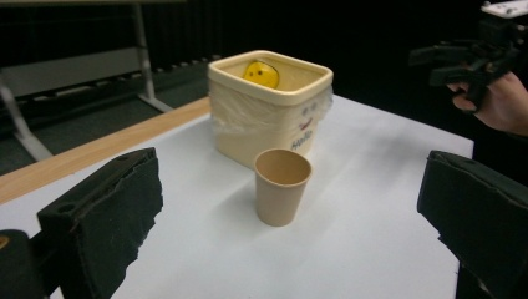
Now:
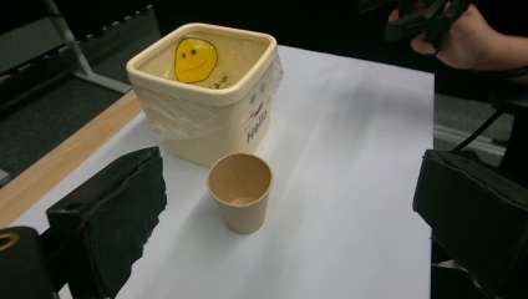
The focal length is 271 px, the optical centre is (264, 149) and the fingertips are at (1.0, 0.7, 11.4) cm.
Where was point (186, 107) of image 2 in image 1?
[249, 104]
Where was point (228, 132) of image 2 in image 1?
[278, 133]
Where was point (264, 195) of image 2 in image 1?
[302, 182]
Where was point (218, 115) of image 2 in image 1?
[274, 114]
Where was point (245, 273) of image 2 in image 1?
[267, 258]
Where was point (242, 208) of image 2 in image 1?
[279, 188]
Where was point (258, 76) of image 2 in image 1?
[314, 92]
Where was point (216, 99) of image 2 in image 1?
[277, 98]
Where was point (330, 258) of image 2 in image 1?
[351, 264]
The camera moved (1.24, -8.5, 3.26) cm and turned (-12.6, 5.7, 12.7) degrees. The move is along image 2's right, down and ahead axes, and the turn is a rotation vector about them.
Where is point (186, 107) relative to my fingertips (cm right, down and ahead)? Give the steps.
Same point in image 1: (249, 104)
Lens distortion: small
With the camera's turn undone = (249, 104) rotated by (12.6, -5.7, -12.7) degrees = (203, 47)
Disparity in y = 47 - 107 = -60 px
Pixels from centre = 47 - 149 = -102 px
Depth = (focal length * move down - pixels from centre * move ahead) / disparity = (271 * (-8.5) - (-102) * 3.26) / (-60) = (-2303.5 - (-332.52)) / (-60) = -1970.98 / (-60) = 32.8 cm
Right of the camera = (x - centre x) * depth / focal length = (186 - 264) * 32.8 / 271 = -9.4 cm
Down from the camera = (y - centre y) * depth / focal length = (107 - 149) * 32.8 / 271 = -5.1 cm
Offset = (right, down, depth) - fingertips = (-9.4, -5.1, 32.8) - (1.0, 0.7, 11.4) = (-10.4, -5.8, 21.4) cm
Between the fingers? no
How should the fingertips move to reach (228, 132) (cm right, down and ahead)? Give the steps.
Same point in image 1: (278, 133)
Lens distortion: small
With the camera's turn undone = (278, 133) rotated by (12.6, -5.7, -12.7) degrees = (240, 72)
Disparity in y = 72 - 132 = -60 px
Pixels from centre = 72 - 149 = -77 px
Depth = (focal length * move down - pixels from centre * move ahead) / disparity = (271 * (-8.5) - (-77) * 3.26) / (-60) = (-2303.5 - (-251.02)) / (-60) = -2052.48 / (-60) = 34.2 cm
Right of the camera = (x - centre x) * depth / focal length = (228 - 264) * 34.2 / 271 = -4.5 cm
Down from the camera = (y - centre y) * depth / focal length = (132 - 149) * 34.2 / 271 = -2.1 cm
Offset = (right, down, depth) - fingertips = (-4.5, -2.1, 34.2) - (1.0, 0.7, 11.4) = (-5.5, -2.8, 22.8) cm
Between the fingers? no
